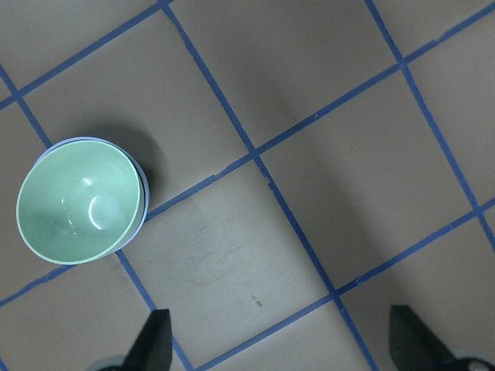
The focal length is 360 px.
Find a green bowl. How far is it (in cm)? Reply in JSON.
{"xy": [77, 205], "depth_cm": 47.4}
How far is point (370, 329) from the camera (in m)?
0.541
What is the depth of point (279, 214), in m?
0.510
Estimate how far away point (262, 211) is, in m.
0.512
